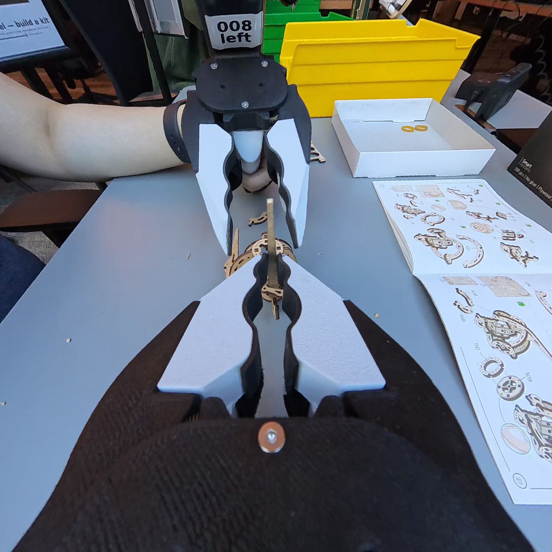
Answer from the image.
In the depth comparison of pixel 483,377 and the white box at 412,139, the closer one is pixel 483,377.
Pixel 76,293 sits 20.6 cm from the camera.
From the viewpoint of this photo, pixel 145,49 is 104.1 cm away.
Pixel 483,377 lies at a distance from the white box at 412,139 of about 37.0 cm.
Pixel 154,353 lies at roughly 7.4 cm from the camera.
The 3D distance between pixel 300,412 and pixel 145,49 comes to 154.1 cm.
